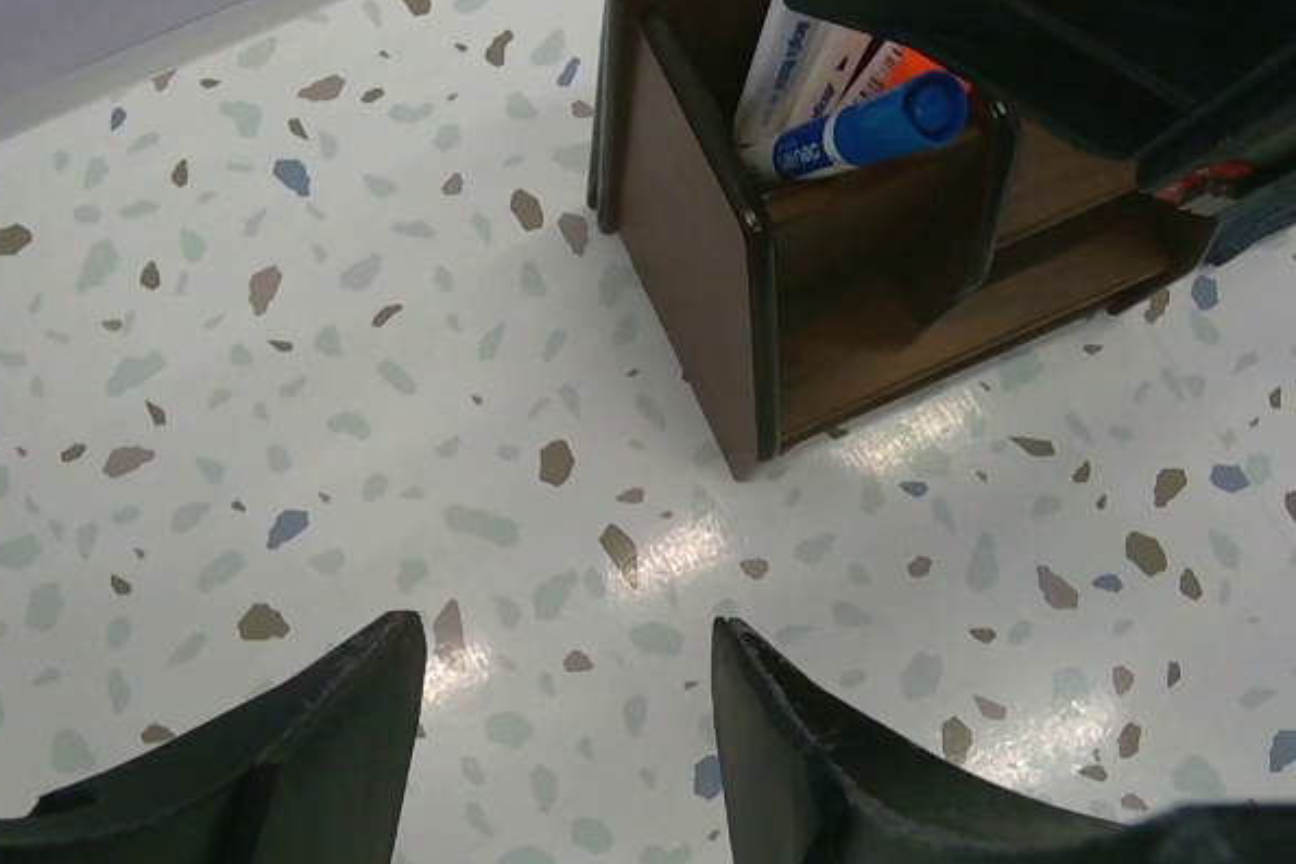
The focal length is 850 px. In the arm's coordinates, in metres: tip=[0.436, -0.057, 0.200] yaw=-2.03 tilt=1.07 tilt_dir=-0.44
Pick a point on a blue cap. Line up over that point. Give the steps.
Blue cap: at (915, 118)
Where the gripper would land: (595, 662)
Error right in the picture ≈ 0.079 m
Error up in the picture ≈ 0.122 m
Picture right, in the arm's axes = (cos(yaw), sin(yaw)) = (cos(-2.03), sin(-2.03)) = (-0.443, -0.896)
Picture up, in the arm's axes = (-sin(yaw), cos(yaw)) = (0.896, -0.443)
Move = error right × picture right + error up × picture up = 0.079 × (-0.443, -0.896) + 0.122 × (0.896, -0.443) = (0.074, -0.125) m
New position = tip + move = (0.436, -0.057) + (0.074, -0.125) = (0.510, -0.182) m
Distance to move = √(0.074² + (-0.125)²) = 0.145 m
Lined up before the move (within 0.02 m)? 0.145 ≥ 0.02, so no
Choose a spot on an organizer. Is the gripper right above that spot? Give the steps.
Organizer: at (812, 300)
Where the gripper would land: (595, 662)
Error right in the picture ≈ 0.079 m
Error up in the picture ≈ 0.128 m
Picture right, in the arm's axes = (cos(yaw), sin(yaw)) = (cos(-2.03), sin(-2.03)) = (-0.443, -0.896)
Picture up, in the arm's axes = (-sin(yaw), cos(yaw)) = (0.896, -0.443)
Move = error right × picture right + error up × picture up = 0.079 × (-0.443, -0.896) + 0.128 × (0.896, -0.443) = (0.080, -0.127) m
New position = tip + move = (0.436, -0.057) + (0.080, -0.127) = (0.516, -0.184) m
Distance to move = √(0.080² + (-0.127)²) = 0.150 m
Lined up (within 0.02 m)? 0.150 ≥ 0.02, so no
